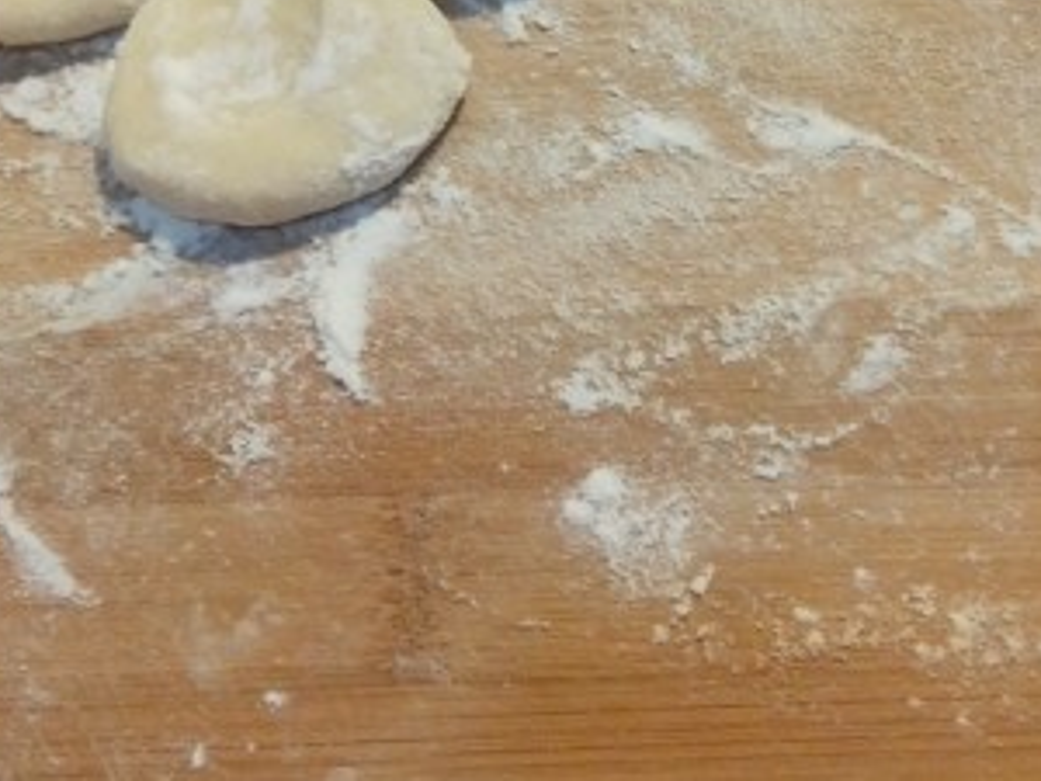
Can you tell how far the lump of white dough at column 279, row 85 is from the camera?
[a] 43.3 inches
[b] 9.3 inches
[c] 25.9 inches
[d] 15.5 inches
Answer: d
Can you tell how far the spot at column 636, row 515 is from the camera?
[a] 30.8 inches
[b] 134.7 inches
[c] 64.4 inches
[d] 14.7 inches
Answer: d
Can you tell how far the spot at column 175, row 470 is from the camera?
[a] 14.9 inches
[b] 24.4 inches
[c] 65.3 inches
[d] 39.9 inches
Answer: a
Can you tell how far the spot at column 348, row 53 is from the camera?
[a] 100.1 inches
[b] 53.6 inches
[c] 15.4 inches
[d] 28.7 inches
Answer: c
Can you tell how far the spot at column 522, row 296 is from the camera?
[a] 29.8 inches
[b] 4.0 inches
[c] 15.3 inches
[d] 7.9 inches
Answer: c
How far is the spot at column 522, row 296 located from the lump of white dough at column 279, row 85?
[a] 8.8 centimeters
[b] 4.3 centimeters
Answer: b
